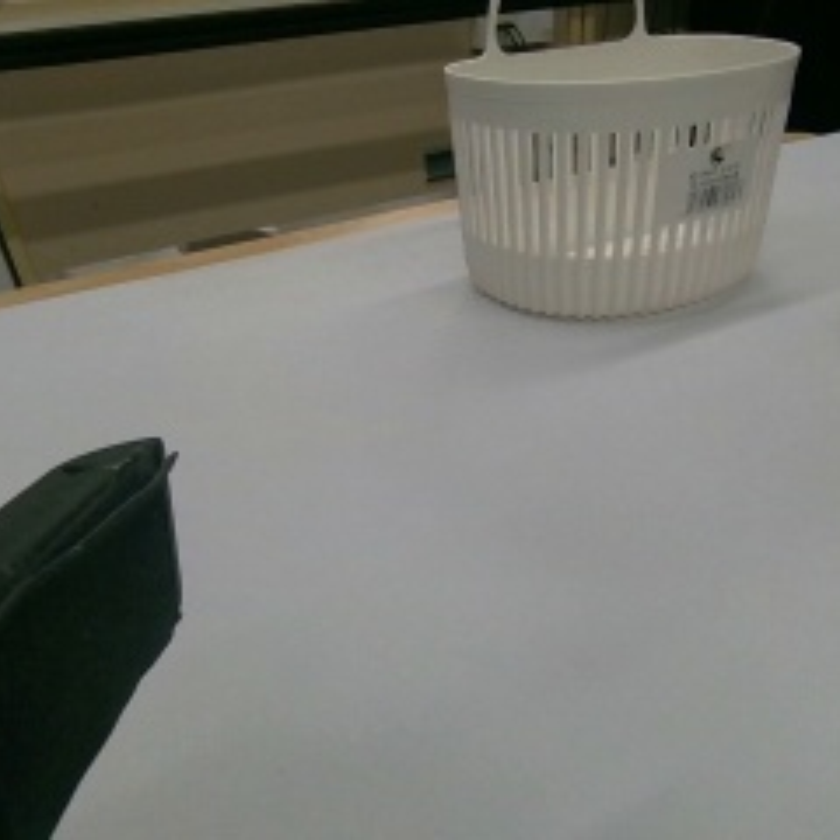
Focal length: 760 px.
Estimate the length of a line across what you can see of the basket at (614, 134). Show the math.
Actual span ≈ 13.8 cm
Edges: (456, 159), (775, 159)
Span in the image = 775 - 456 = 319 px
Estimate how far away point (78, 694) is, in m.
0.070
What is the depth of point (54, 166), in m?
1.278
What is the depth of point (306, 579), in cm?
21.1
